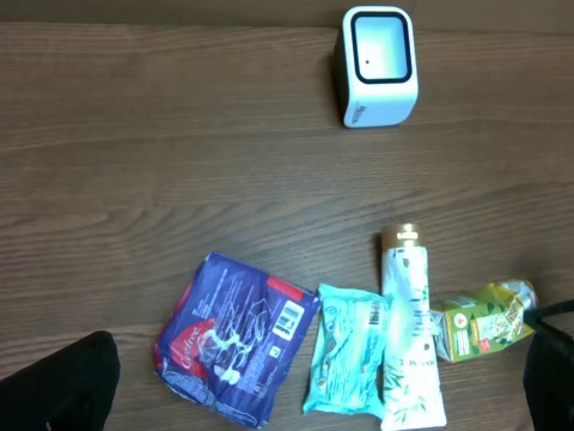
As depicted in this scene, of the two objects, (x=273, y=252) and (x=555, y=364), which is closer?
(x=555, y=364)

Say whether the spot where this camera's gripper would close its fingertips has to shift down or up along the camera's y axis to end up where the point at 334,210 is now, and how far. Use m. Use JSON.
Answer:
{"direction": "up", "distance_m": 0.041}

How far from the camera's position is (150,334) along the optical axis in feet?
1.32

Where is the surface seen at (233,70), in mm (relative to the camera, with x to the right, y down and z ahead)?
(-68, -189, 510)

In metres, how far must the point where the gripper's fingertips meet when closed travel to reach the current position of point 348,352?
0.32

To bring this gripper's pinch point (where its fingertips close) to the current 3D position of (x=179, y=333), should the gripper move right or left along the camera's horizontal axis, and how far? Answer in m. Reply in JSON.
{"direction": "left", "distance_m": 0.100}

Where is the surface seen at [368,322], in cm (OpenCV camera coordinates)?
(8.6, 11.2, 39.9)

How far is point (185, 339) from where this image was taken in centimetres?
34.8

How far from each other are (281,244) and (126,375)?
0.664 ft

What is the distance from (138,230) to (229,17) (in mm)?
307

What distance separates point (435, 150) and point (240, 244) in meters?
0.29

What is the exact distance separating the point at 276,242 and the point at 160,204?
0.447 feet

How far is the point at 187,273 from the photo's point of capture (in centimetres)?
42.4

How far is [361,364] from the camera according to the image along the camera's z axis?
0.39 metres

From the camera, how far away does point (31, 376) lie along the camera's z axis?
0.07 m

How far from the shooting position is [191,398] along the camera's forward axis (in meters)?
0.34

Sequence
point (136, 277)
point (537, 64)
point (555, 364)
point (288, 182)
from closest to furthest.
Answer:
point (555, 364), point (136, 277), point (288, 182), point (537, 64)

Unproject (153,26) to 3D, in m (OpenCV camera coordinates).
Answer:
(-0.172, -0.245, 0.516)

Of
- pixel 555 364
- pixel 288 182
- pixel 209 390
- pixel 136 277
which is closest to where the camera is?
pixel 555 364

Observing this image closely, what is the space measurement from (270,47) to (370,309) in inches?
14.38

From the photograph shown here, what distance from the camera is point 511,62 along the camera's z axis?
57.3cm

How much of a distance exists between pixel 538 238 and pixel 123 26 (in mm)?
605

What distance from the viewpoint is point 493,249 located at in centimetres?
47.3

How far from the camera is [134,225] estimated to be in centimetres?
43.4

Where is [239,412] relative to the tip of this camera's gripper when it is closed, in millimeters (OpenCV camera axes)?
(-47, 137, 245)
